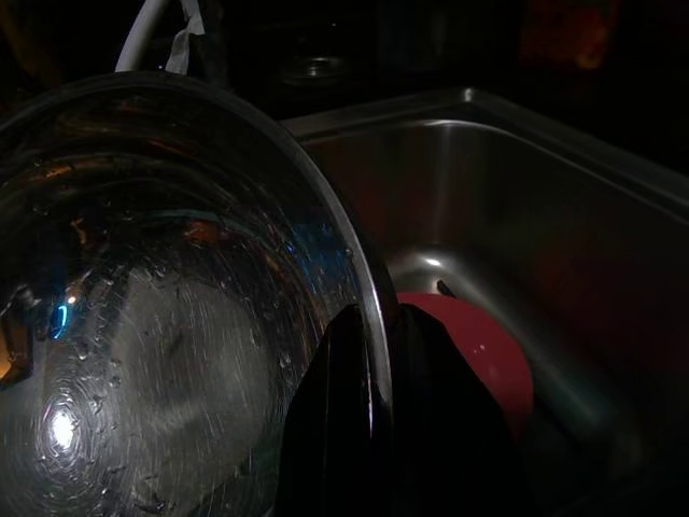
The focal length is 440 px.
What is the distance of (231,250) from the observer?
140 millimetres

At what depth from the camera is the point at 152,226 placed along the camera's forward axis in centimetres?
15.1

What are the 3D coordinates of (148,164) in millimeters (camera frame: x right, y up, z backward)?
(-63, 28, -140)

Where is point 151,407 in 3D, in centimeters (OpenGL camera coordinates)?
(-6.3, -5.1, -14.2)

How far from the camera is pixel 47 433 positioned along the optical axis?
146 mm

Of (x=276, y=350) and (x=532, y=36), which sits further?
(x=532, y=36)

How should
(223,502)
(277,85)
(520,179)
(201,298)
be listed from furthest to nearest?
(277,85) > (520,179) > (201,298) > (223,502)

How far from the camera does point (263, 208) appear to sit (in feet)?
0.414

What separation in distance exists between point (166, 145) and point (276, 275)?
5.2 centimetres

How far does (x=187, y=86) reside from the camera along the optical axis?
10.9 cm

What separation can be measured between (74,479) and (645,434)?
0.376m

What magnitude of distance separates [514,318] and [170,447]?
1.192 feet

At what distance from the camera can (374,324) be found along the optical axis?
84 mm

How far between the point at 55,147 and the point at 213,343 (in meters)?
0.080

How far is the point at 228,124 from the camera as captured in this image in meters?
0.110

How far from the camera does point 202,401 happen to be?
0.449 feet

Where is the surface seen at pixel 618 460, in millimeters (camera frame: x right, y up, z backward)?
(216, -163, -338)

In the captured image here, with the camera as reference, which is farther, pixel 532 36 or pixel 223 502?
pixel 532 36

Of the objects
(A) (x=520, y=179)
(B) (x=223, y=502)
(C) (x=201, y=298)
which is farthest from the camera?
(A) (x=520, y=179)

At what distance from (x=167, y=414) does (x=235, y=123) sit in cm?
9.5

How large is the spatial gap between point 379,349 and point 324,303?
3.7 cm

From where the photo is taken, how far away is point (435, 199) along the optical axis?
0.455 m

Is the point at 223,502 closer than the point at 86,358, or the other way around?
the point at 223,502
